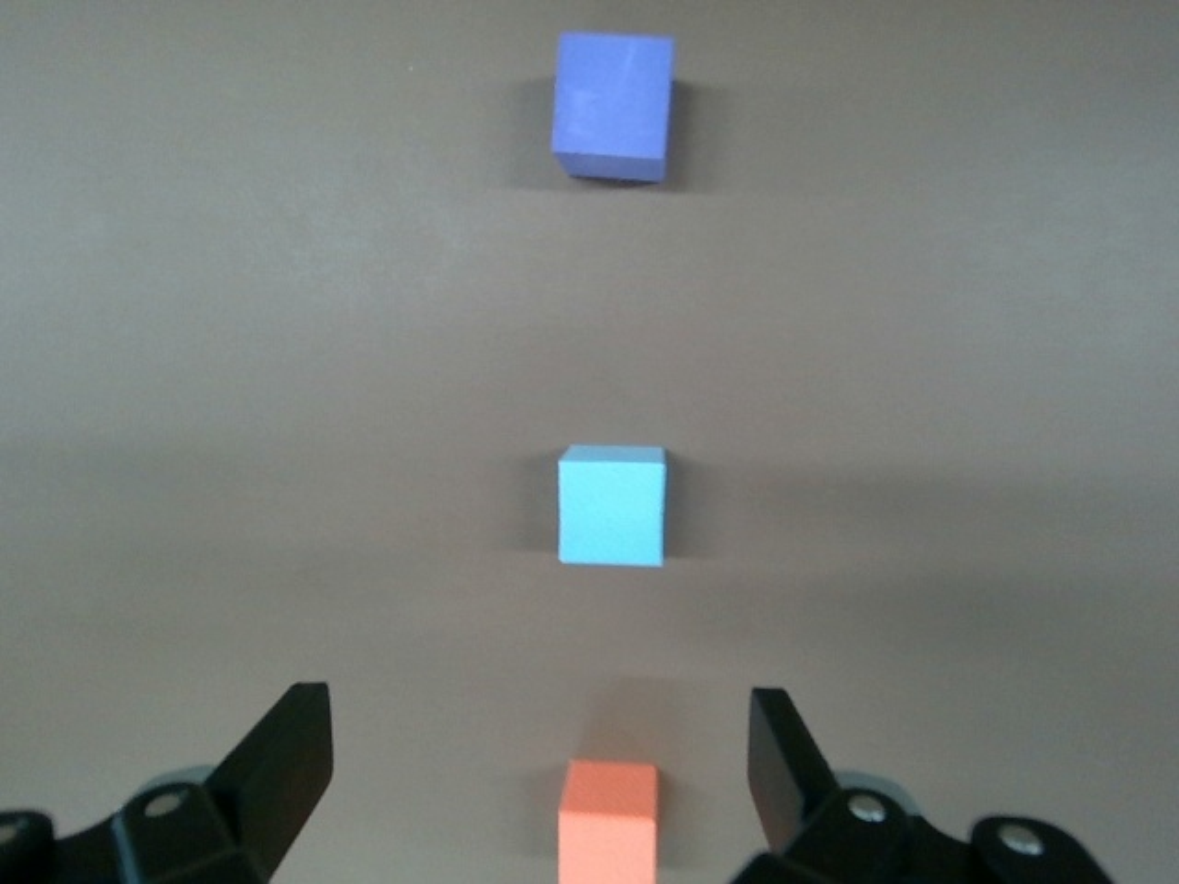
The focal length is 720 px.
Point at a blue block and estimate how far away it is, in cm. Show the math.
Position in the image: (614, 505)
Opposite edges: (559, 506), (665, 506)
Span in the image = 665 - 559 = 106 px
Physical span ≈ 6.0 cm
Distance = focal length · physical span / span in the image = 720 · 6.0 / 106 = 40.8 cm
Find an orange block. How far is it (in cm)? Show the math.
Position in the image: (610, 820)
Opposite edges: (559, 821), (656, 821)
Span in the image = 656 - 559 = 97 px
Physical span ≈ 6.1 cm
Distance = focal length · physical span / span in the image = 720 · 6.1 / 97 = 45.3 cm
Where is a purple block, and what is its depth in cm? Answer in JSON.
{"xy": [614, 105], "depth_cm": 37.5}
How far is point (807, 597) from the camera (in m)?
0.466
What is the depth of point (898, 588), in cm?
46.0
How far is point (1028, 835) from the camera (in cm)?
9.6
